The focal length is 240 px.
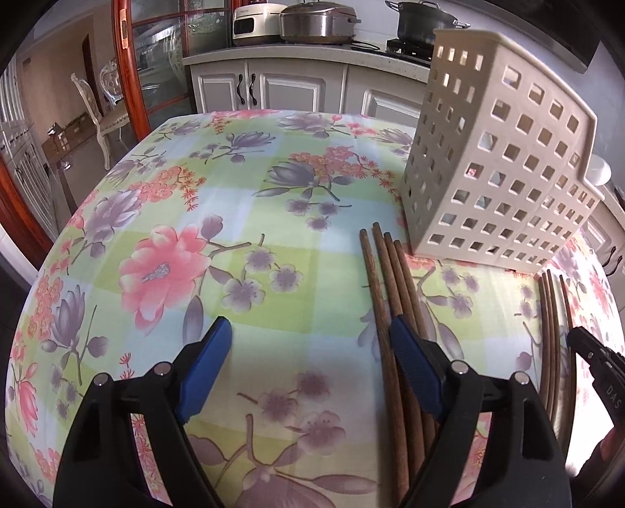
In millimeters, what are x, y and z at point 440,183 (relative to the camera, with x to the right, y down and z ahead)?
(72, -41, 117)

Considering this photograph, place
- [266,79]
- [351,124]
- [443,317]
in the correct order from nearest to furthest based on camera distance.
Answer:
1. [443,317]
2. [351,124]
3. [266,79]

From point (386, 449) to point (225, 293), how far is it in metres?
0.12

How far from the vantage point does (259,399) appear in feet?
0.34

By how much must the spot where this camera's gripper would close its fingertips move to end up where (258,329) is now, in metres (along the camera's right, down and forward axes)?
(-0.029, 0.004, -0.006)

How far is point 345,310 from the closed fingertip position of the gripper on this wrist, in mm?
21

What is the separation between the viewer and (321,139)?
0.857 feet

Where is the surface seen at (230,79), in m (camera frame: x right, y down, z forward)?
(-0.313, -0.684, 0.707)

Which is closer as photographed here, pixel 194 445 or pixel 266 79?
pixel 194 445

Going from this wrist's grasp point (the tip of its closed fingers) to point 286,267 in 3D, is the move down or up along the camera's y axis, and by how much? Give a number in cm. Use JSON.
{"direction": "up", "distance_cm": 2.8}

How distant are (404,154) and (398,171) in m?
0.05

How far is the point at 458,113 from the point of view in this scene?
8.8 cm

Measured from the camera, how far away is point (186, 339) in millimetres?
117

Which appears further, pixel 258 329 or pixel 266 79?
pixel 266 79

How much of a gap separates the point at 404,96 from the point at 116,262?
2.200 ft

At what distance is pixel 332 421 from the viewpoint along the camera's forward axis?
9.7cm

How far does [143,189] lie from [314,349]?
0.23 metres

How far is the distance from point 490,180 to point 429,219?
0.147 ft

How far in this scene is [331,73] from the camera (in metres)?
0.54

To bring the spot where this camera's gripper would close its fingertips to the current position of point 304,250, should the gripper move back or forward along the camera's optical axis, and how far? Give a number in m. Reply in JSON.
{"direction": "forward", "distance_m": 0.028}

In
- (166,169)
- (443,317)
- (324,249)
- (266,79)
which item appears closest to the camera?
(443,317)

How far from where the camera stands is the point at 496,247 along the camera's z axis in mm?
138

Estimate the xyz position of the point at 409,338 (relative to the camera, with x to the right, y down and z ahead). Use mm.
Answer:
(41, 34, 92)

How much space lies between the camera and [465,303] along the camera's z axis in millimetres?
138

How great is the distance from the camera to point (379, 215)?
0.18 metres

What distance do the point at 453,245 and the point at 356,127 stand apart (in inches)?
8.97

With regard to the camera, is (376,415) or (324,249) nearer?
(376,415)
